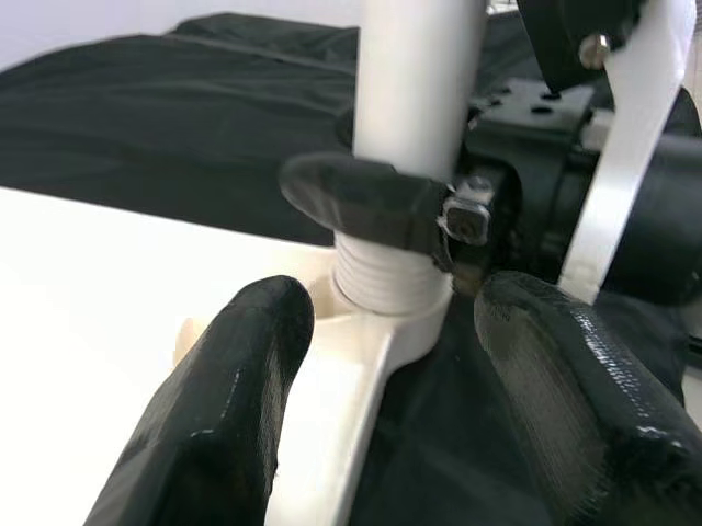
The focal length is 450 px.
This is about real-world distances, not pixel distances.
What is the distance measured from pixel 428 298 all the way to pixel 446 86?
0.09 metres

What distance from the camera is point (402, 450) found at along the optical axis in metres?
0.18

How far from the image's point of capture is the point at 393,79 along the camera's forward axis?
13.1cm

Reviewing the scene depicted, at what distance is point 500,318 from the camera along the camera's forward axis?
8.7 centimetres

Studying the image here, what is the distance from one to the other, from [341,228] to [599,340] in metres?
0.09

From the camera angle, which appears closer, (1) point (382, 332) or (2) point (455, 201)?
(2) point (455, 201)

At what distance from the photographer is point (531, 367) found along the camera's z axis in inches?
2.93

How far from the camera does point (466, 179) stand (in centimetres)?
11.8

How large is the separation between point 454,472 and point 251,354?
141mm

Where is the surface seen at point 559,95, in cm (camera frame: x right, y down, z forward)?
(6.0, -4.9, 12.9)

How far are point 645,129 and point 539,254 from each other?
3.8 cm

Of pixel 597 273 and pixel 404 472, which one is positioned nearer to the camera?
pixel 597 273

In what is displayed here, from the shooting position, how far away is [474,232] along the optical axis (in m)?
0.11

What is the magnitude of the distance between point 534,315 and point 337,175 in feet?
0.26

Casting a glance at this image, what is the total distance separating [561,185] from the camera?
0.11m

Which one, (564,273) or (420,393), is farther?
(420,393)

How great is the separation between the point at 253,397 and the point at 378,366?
0.407 feet

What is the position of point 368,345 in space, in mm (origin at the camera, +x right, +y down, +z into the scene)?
(6, 34, 184)

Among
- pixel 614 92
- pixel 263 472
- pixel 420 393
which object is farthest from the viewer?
pixel 420 393

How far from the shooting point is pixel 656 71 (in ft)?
0.29

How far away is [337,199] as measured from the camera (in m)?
0.14

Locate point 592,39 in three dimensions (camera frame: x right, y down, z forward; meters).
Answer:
(0.049, -0.045, 0.090)

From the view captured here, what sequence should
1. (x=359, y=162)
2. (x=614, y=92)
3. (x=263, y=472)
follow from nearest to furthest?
(x=263, y=472) → (x=614, y=92) → (x=359, y=162)
